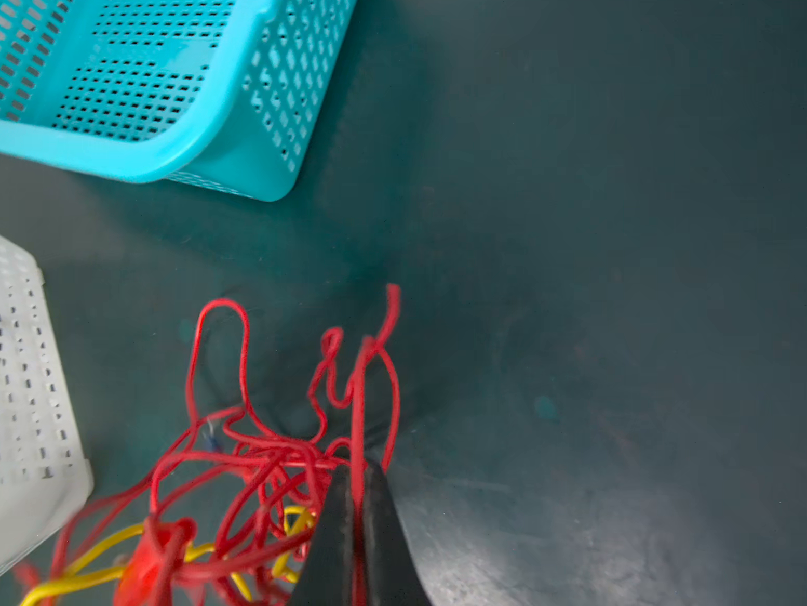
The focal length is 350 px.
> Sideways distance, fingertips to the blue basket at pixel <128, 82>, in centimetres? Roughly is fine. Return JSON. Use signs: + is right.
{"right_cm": -20}
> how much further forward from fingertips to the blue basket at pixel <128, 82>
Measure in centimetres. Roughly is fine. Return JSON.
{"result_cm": 28}
